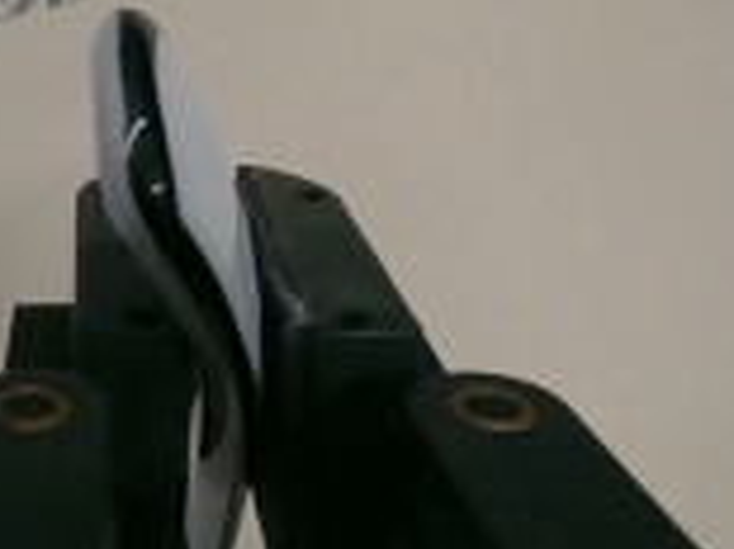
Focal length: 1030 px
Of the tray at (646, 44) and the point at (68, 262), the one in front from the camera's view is the point at (68, 262).
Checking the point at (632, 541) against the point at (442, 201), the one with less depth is the point at (632, 541).
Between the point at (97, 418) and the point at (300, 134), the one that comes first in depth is the point at (97, 418).
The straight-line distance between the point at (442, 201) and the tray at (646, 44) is 7.6 centimetres.
